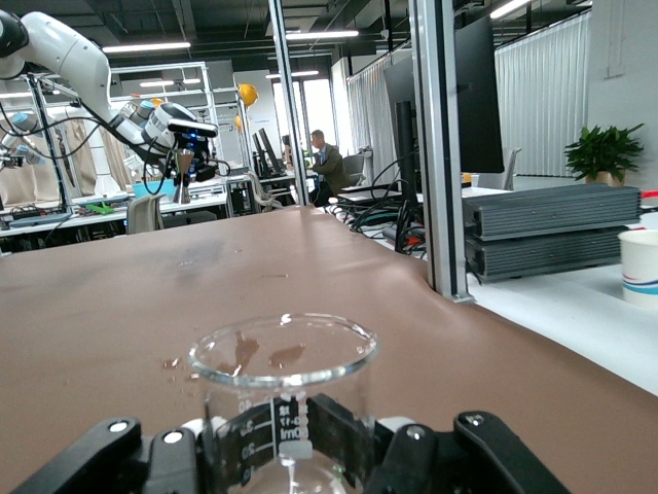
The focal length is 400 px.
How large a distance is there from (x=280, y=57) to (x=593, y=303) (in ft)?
4.561

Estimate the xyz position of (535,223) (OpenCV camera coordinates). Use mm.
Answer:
(315, -38, 611)

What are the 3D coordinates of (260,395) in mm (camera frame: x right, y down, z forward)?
(-19, 38, 104)

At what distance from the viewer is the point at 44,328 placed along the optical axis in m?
0.649

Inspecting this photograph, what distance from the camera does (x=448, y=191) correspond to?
0.512 m

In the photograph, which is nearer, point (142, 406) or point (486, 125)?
point (142, 406)

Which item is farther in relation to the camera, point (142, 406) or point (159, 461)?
point (142, 406)

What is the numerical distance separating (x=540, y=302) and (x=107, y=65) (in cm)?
105.6

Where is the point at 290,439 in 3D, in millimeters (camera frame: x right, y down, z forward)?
(-11, 50, 104)

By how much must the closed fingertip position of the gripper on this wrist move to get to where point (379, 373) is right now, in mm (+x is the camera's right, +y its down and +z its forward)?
(60, 67, 241)

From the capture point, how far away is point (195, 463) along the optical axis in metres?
0.103

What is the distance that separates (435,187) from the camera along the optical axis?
1.670 ft

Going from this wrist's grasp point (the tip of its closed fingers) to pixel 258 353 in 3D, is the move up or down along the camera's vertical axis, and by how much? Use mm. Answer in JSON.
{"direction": "up", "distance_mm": 22}

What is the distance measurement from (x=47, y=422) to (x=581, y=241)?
740 mm

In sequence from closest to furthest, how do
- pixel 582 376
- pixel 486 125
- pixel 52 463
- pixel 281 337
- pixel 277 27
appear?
1. pixel 52 463
2. pixel 281 337
3. pixel 582 376
4. pixel 486 125
5. pixel 277 27

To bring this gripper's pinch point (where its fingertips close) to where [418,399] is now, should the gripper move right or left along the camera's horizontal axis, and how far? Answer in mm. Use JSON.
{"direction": "right", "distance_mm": 89}

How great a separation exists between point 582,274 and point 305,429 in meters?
0.652

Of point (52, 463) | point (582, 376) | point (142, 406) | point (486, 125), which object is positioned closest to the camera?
point (52, 463)

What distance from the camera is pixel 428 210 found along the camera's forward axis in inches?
21.15

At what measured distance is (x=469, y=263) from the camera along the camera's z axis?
665 mm

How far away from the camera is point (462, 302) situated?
0.532 metres

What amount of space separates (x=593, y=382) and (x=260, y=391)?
35.7 cm

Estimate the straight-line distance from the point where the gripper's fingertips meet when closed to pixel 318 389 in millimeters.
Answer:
64

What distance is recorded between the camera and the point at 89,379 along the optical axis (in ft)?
1.532

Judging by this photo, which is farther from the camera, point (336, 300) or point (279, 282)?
point (279, 282)

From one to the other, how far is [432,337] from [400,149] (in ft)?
2.366

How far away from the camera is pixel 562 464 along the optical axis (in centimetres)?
27.0
